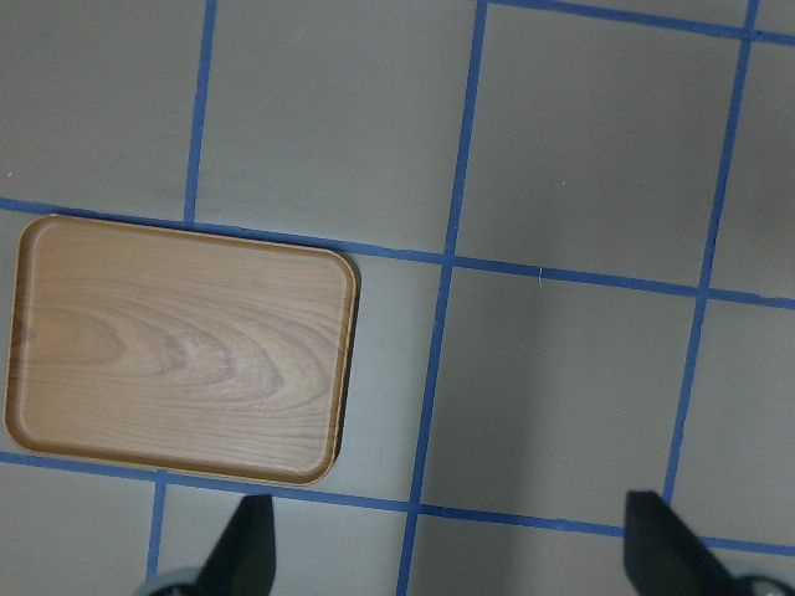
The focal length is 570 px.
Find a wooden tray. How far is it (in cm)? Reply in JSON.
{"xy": [174, 348], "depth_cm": 53.7}
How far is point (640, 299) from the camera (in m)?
0.541
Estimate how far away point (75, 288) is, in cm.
53.2
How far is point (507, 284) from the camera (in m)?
0.538
